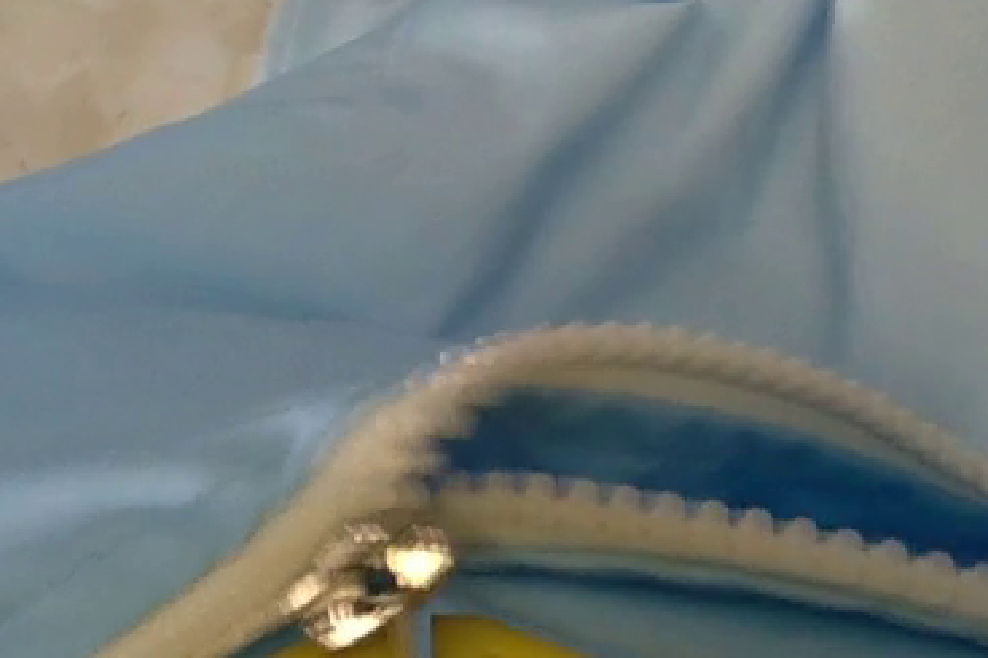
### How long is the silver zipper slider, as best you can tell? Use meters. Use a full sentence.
Based on the photo, the length of the silver zipper slider is estimated at 0.013 metres.

